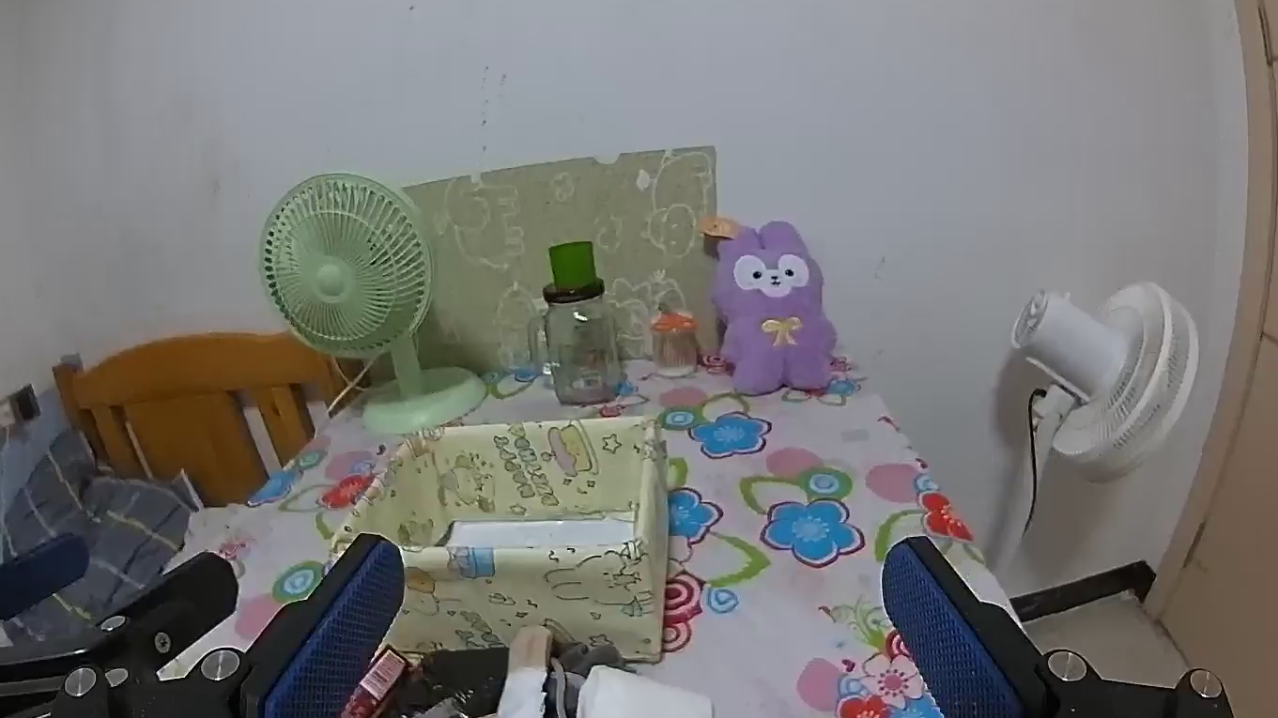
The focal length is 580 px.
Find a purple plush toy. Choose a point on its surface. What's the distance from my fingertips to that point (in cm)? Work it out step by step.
Where the fingertips would meet: pixel (646, 534), depth ≈ 12.9 cm
Purple plush toy: pixel (768, 281), depth ≈ 66.5 cm
Forward = object depth − fingertip depth = 66.5 − 12.9 = 53.6 cm
Right of the fingertips ≈ 14.9 cm
Down from the fingertips ≈ -14.8 cm
Straight-line distance = √(forward² + right² + down²) = √(53.6² + 14.9² + (-14.8)²) = 57.6 cm
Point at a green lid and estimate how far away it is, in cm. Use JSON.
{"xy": [570, 259], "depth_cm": 63.7}
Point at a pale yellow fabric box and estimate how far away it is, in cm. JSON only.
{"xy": [596, 471], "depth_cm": 43.5}
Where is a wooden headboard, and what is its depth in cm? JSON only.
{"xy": [174, 399], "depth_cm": 85.2}
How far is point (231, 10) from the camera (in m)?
0.612
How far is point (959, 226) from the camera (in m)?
0.716
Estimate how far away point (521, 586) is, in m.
0.301
